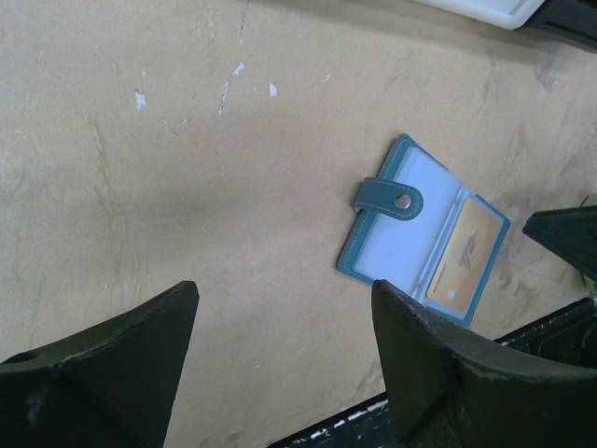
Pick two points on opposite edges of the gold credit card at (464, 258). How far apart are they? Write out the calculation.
Real size ≈ 8.8 cm
Edge pixels: (445, 305), (485, 209)
Size in pixels = √((485 − 445)² + (305 − 209)²) = 104 px
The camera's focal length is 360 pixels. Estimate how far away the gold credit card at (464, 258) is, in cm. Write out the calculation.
Distance from the camera = focal length × real size / size in pixels = 360 × 8.8 / 104 = 30.5 cm
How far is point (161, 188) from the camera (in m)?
0.187
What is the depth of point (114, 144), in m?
0.173
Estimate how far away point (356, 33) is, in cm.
22.6
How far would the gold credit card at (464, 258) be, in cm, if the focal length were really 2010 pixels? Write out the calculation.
Distance from the camera = focal length × real size / size in pixels = 2010 × 8.8 / 104 = 170.1 cm
